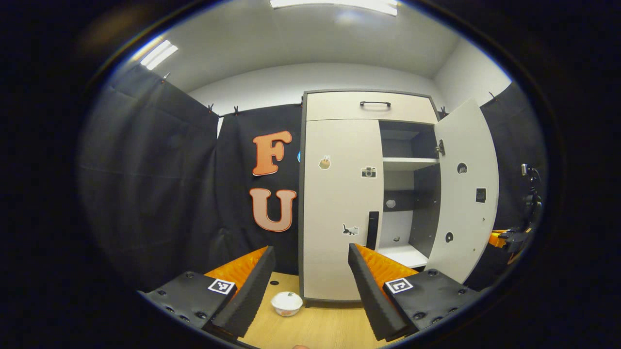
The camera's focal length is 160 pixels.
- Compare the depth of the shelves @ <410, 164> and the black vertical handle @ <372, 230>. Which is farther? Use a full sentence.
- Comparing how far the shelves @ <410, 164> and the black vertical handle @ <372, 230> are from the camera, the farther is the shelves.
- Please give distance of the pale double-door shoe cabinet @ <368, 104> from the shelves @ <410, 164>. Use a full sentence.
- Measured point to point, the pale double-door shoe cabinet @ <368, 104> and the shelves @ <410, 164> are 30 centimetres apart.
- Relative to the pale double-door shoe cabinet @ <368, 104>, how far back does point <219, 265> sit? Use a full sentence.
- Point <219, 265> is farther from the camera than the pale double-door shoe cabinet @ <368, 104> by 34 centimetres.
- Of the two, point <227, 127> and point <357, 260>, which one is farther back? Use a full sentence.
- Between point <227, 127> and point <357, 260>, the more distant from the lens is point <227, 127>.
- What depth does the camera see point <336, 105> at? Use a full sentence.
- The depth of point <336, 105> is 51 centimetres.
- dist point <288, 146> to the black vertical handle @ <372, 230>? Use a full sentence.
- Measured point to point, point <288, 146> and the black vertical handle @ <372, 230> are 84 centimetres apart.
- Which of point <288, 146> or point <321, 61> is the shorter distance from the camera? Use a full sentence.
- From the camera's viewpoint, the closer of point <288, 146> and point <321, 61> is point <288, 146>.
